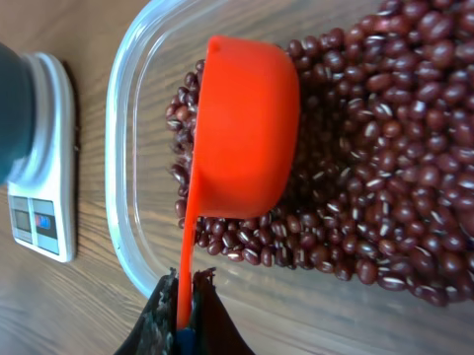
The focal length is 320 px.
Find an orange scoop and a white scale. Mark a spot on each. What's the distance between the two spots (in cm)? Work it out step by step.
Orange scoop: at (246, 134), depth: about 9.5 cm
White scale: at (41, 201), depth: about 33.2 cm
Gap across the image: about 17.8 cm
Depth gap = 33.2 - 9.5 = 23.7 cm
Total distance = sqrt(gap across the image^2 + depth gap^2) = sqrt(17.8^2 + 23.7^2) = 29.6 cm
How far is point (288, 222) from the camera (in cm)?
12.6
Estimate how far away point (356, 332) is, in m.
0.136
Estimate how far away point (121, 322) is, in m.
0.262
